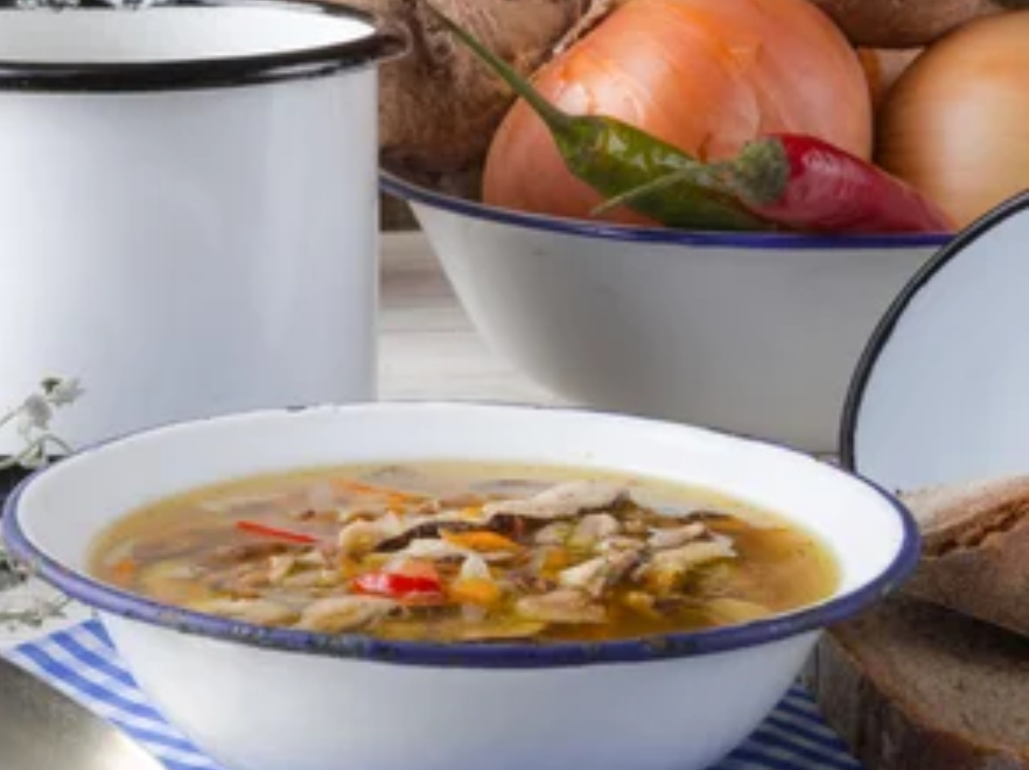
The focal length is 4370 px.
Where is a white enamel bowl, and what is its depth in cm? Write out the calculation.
Pixel: (453, 691)
Edges: (12, 544), (901, 579)
Span in the image = sqrt((901 - 12)^2 + (579 - 544)^2) = 890 px
Real span ≈ 15.1 cm
Depth = focal length * real span / span in the image = 4370 * 15.1 / 890 = 74.1 cm
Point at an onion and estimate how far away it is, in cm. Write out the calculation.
Pixel: (687, 82)
Edges: (491, 145), (841, 36)
Span in the image = sqrt((841 - 491)^2 + (145 - 36)^2) = 367 px
Real span ≈ 8.4 cm
Depth = focal length * real span / span in the image = 4370 * 8.4 / 367 = 100.0 cm
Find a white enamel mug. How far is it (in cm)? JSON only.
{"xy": [92, 201], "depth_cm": 88.6}
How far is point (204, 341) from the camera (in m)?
0.893
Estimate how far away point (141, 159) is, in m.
0.886
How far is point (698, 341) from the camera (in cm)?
96.7
